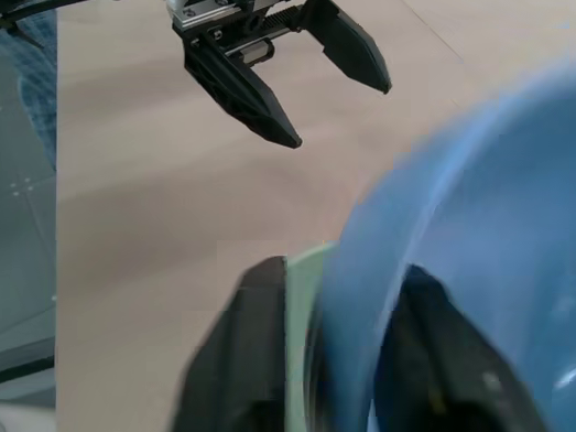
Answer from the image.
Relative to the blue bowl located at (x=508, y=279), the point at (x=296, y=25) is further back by 0.141 m.
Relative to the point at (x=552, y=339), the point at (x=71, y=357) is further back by 0.113 m.
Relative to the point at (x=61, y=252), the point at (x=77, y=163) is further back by 0.054 m.
